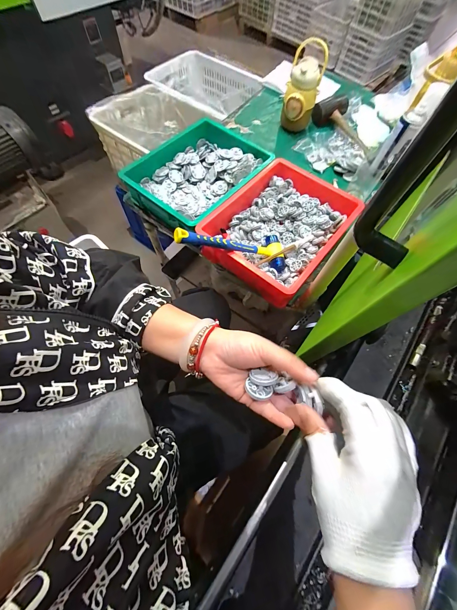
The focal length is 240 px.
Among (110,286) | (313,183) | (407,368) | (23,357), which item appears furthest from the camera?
(313,183)

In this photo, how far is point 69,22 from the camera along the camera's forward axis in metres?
1.40

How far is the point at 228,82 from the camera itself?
4.088 feet

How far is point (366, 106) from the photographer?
3.062 ft

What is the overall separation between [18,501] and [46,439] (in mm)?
36

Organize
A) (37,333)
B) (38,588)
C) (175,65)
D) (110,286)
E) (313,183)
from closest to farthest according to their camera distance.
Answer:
(38,588)
(37,333)
(110,286)
(313,183)
(175,65)

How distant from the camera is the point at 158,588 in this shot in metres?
0.19

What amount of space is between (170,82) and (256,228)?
46.27 inches

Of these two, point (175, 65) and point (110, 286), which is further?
point (175, 65)

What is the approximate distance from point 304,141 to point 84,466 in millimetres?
968

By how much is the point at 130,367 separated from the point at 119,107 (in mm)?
1248

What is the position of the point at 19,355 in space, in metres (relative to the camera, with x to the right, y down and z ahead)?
(-0.138, 0.033, 0.155)

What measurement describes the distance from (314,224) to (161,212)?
39.4 centimetres

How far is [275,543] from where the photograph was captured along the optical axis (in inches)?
15.08

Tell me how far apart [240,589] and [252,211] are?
2.393ft

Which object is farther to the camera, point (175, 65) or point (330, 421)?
point (175, 65)

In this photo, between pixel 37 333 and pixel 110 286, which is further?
pixel 110 286

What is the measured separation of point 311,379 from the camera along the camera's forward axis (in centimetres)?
21.7

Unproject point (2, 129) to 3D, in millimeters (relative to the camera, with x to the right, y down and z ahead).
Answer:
(-928, -719, 992)

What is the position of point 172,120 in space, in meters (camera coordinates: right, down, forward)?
(-0.257, -0.851, 1.114)

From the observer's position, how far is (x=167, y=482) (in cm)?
20.1

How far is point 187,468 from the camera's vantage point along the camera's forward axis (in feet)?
1.32

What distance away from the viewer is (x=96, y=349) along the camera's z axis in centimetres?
21.3
